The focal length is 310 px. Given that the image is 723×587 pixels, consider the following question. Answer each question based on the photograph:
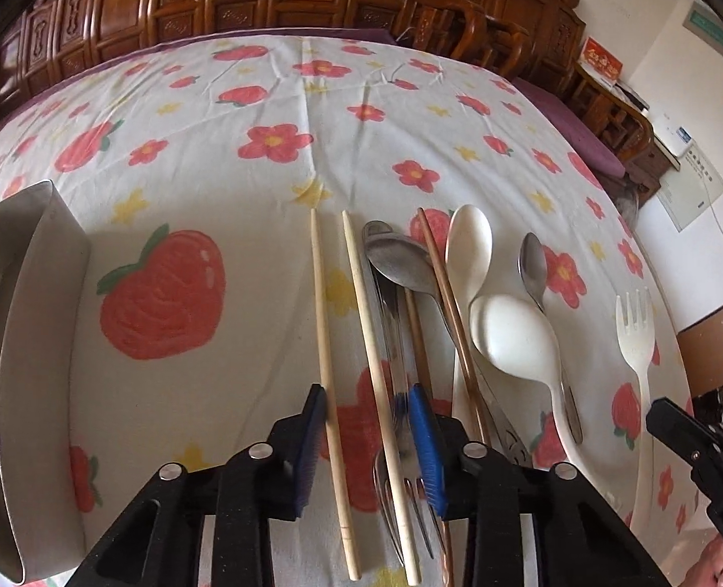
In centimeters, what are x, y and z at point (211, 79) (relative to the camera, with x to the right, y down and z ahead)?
(-17.0, -24.7, 25.5)

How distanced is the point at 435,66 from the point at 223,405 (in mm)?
525

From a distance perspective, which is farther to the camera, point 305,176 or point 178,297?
point 305,176

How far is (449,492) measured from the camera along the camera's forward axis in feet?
0.202

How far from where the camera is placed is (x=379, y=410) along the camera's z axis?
128mm

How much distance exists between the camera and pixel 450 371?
147 mm

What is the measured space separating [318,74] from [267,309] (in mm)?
294

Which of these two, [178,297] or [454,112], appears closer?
[178,297]

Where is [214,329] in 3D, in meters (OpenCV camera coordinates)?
(-0.070, 0.016, 0.135)

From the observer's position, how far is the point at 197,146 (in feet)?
0.635

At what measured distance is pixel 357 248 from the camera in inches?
6.71

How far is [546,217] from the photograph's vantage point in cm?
23.5

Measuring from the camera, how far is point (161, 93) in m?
0.234

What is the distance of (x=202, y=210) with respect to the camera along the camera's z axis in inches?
6.52

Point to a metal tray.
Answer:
(44, 376)

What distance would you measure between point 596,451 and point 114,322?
30.1cm

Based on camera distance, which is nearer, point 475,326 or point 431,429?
point 431,429

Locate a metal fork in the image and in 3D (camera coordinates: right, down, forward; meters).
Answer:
[413, 485], at (0.023, 0.085, 0.117)

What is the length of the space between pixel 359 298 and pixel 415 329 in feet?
0.107
